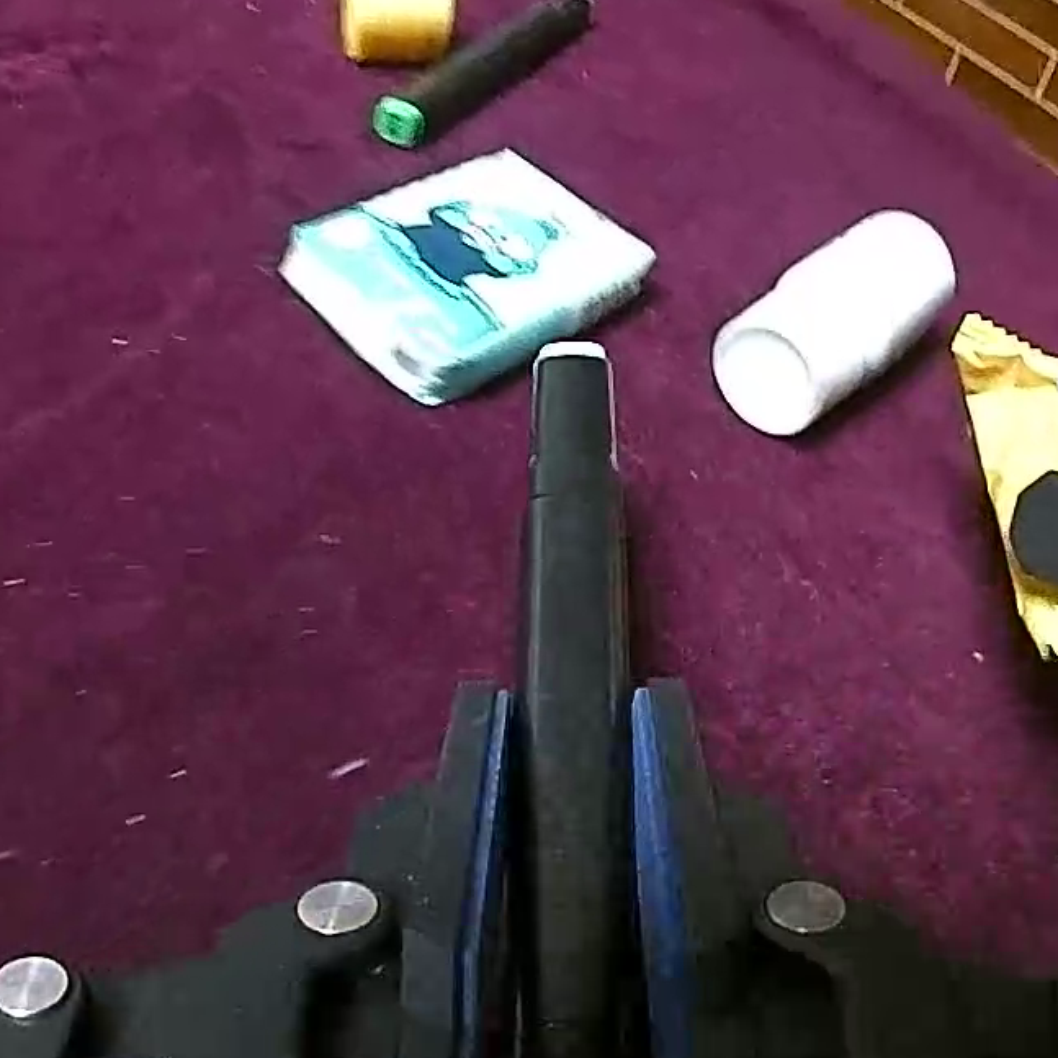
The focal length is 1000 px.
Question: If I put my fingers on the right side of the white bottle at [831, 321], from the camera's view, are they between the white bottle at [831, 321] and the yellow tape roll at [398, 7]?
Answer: no

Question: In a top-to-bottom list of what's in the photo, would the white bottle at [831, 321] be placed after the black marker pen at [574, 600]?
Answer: no

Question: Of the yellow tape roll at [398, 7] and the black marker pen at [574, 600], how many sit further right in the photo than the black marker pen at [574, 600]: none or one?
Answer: none

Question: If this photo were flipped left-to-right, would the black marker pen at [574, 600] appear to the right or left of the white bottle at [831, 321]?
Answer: right

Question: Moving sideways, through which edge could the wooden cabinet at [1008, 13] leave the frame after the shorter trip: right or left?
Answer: right

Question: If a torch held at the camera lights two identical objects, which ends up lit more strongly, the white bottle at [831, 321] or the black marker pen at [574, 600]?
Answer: the black marker pen

